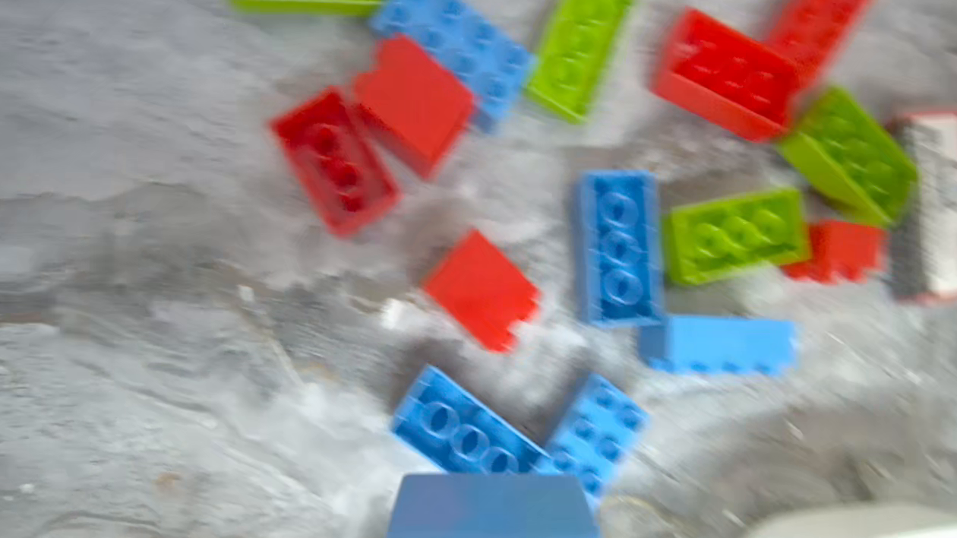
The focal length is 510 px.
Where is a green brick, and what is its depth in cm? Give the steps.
Pixel: (596, 1)
Endpoints: (547, 27), (612, 53)
Apparent size = √((612 − 547)² + (53 − 27)²) = 70 px
True size ≈ 3.3 cm
Depth = focal length × true size ÷ apparent size = 510 × 3.3 ÷ 70 = 24.0 cm
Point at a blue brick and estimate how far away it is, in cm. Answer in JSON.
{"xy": [424, 14], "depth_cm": 21.4}
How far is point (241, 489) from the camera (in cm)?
22.0
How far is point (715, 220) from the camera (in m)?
0.24
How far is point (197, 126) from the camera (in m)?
0.22
